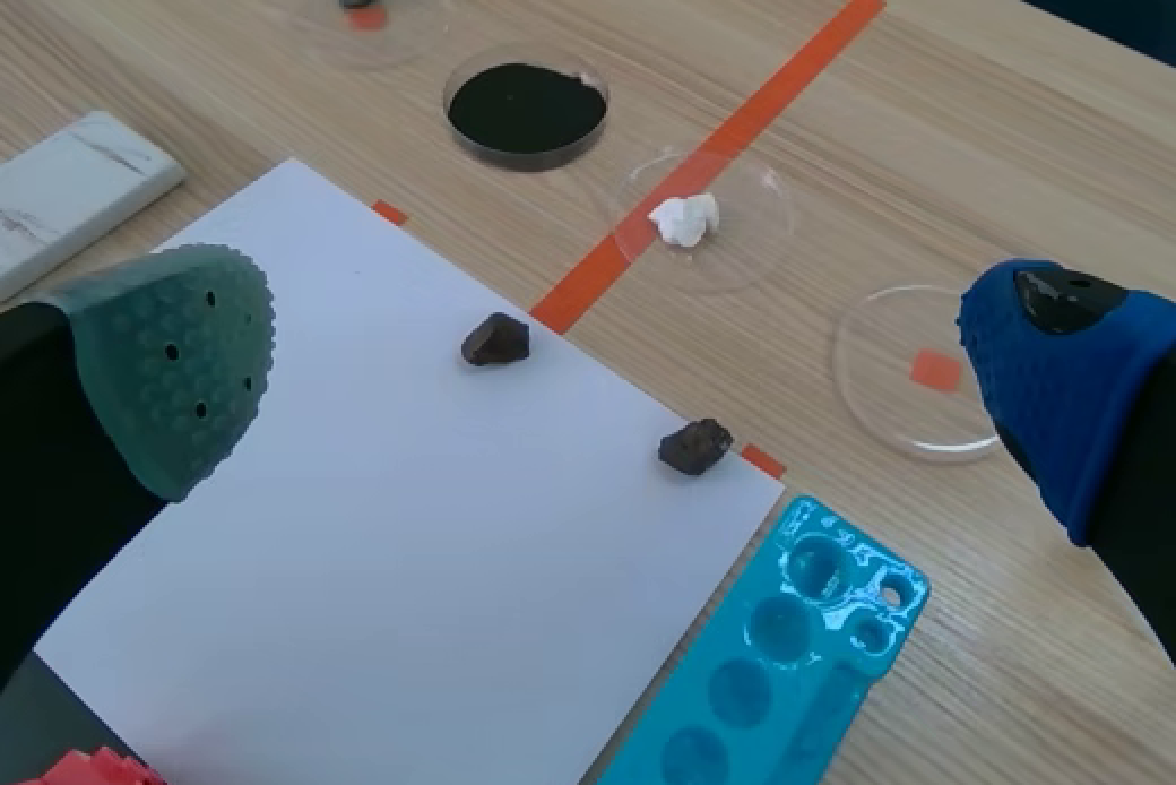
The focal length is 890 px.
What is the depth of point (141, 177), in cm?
41.4
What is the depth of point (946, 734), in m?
0.314
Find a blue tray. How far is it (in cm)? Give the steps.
Pixel: (745, 725)
Opposite edges: (688, 649), (833, 749)
Apparent size = sqrt((833 - 688)**2 + (749 - 649)**2) = 176 px
Actual size ~ 5.0 cm
Distance from the camera = focal length * actual size / apparent size = 890 * 5.0 / 176 = 25.3 cm
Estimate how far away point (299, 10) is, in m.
0.519
